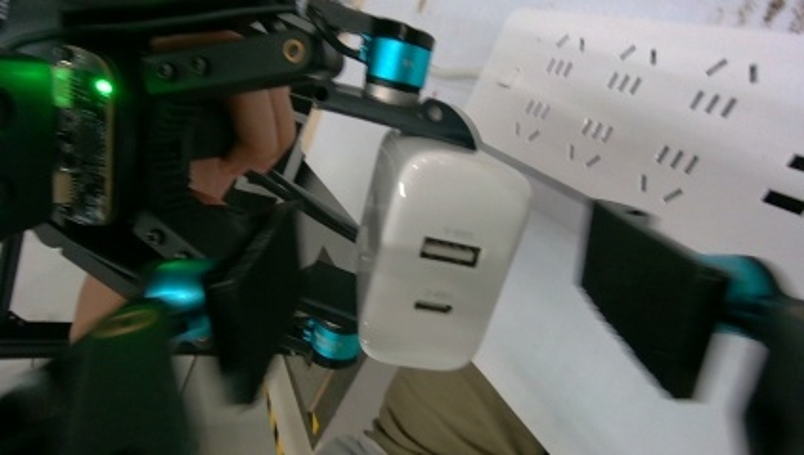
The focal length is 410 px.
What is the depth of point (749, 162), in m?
0.155
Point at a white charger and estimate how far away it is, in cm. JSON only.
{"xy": [448, 205], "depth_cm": 6.5}
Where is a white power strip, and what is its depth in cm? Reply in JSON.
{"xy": [649, 109], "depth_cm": 18.8}
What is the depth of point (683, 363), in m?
0.078
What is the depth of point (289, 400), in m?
2.063
